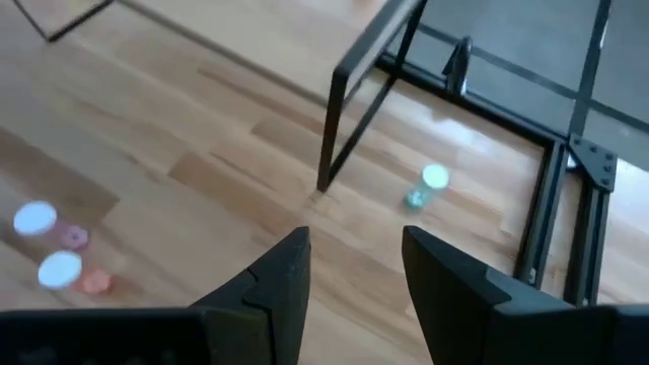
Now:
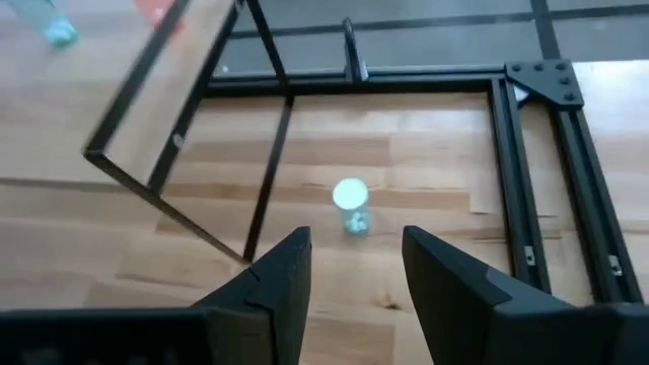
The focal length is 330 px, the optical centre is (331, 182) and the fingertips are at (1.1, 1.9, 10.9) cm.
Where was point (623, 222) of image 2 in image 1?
[601, 283]
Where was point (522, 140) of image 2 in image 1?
[559, 196]
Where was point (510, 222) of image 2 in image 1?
[527, 248]
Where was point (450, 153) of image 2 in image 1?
[501, 181]
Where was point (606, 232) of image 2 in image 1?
[588, 283]
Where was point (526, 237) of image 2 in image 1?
[535, 263]
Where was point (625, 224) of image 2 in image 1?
[601, 284]
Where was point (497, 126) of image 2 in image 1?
[544, 178]
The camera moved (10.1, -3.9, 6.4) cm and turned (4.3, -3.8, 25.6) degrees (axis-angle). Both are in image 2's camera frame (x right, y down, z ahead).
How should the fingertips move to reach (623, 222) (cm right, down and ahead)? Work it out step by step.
Same point in image 1: (601, 283)
Lens distortion: small
Corrected for the turn = (601, 283) rotated by (-4.3, 3.8, -25.6) degrees = (668, 174)
Shift in y = 174 - 222 = -48 px
Pixels from centre = 174 - 182 = -8 px
Depth = (focal length * move down - pixels from centre * move ahead) / shift = (330 * (-3.9) - (-8) * 6.4) / (-48) = (-1287 - (-51.2)) / (-48) = -1235.8 / (-48) = 25.7 cm
Right of the camera ≈ 23.0 cm
Down from the camera ≈ 3.2 cm
From the fingertips = (right, down, depth) - fingertips = (23.0, 3.2, 25.7) - (1.1, 1.9, 10.9) = (21.9, 1.3, 14.8) cm
Between the fingers? no
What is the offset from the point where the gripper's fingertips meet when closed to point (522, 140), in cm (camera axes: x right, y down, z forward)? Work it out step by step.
Same point in image 1: (559, 196)
Lens distortion: small
Corrected for the turn = (559, 196) rotated by (-4.3, 3.8, -25.6) degrees = (579, 112)
Shift in x = 579 - 522 = 57 px
Pixels from centre = 579 - 331 = 248 px
Depth = (focal length * move right - pixels from centre * move ahead) / shift = (330 * 10.1 - 248 * 6.4) / 57 = (3333 - 1587.2) / 57 = 1745.8 / 57 = 30.6 cm
Right of the camera = (x - centre x) * depth / focal length = (522 - 331) * 30.6 / 330 = 17.7 cm
Down from the camera = (y - centre y) * depth / focal length = (140 - 182) * 30.6 / 330 = -3.9 cm
From the fingertips = (right, down, depth) - fingertips = (17.7, -3.9, 30.6) - (1.1, 1.9, 10.9) = (16.6, -5.8, 19.7) cm
Between the fingers? no
